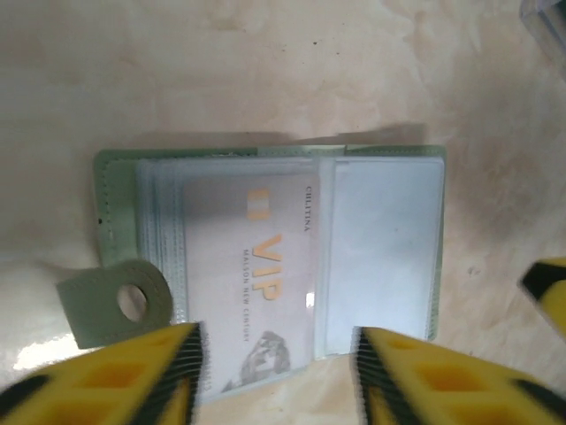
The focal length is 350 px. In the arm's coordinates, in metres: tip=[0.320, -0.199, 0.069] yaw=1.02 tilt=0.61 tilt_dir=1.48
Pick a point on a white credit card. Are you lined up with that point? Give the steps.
White credit card: pixel (250, 226)
Going straight down, the gripper lands at: (217, 286)
Offset right in the picture ~ 0.013 m
Offset up in the picture ~ 0.022 m
Picture right, in the arm's axes = (cos(yaw), sin(yaw)) = (cos(1.02), sin(1.02)) = (0.523, 0.852)
Picture up, in the arm's axes = (-sin(yaw), cos(yaw)) = (-0.852, 0.523)
Move = offset right * picture right + offset up * picture up = 0.013 * (0.523, 0.852) + 0.022 * (-0.852, 0.523) = (-0.012, 0.023) m
New position = tip + move = (0.320, -0.199) + (-0.012, 0.023) = (0.308, -0.176) m
Distance to move = sqrt((-0.012)**2 + 0.023**2) = 0.026 m
Lined up (within 0.02 m)? 0.026 >= 0.02, so no
